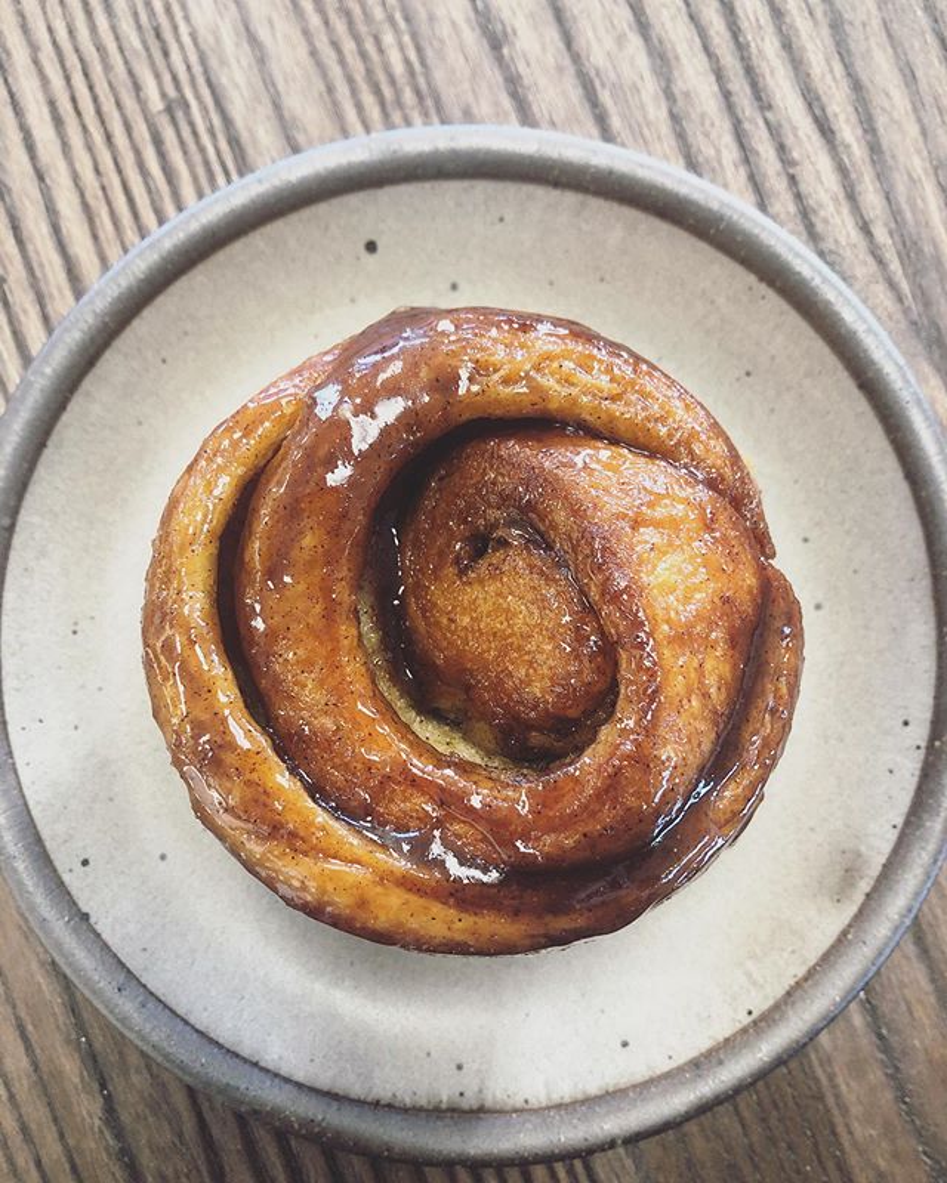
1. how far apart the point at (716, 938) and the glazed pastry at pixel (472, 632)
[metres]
~0.088 meters
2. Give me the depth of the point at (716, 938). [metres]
Roughly 0.320 meters from the viewpoint.
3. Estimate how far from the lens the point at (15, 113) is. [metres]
It's roughly 0.345 meters from the lens.
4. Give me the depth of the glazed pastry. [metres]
I'd say 0.276 meters.
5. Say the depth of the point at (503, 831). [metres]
It's roughly 0.263 meters from the lens.
